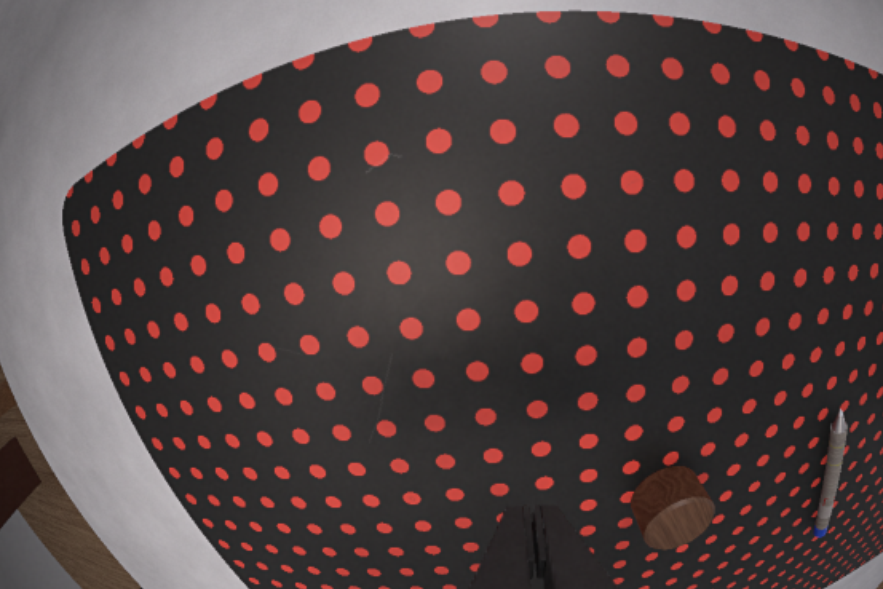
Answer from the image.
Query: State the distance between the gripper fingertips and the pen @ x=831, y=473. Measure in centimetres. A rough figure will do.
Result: 19 centimetres
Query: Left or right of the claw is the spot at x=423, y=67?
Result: Left
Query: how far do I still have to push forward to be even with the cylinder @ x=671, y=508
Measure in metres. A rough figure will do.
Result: 0.02 metres
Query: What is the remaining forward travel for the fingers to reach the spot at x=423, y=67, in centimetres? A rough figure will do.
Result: 4 centimetres
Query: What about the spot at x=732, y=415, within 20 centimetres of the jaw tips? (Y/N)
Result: Y
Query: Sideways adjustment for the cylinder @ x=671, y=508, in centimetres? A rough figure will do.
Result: Right by 6 centimetres
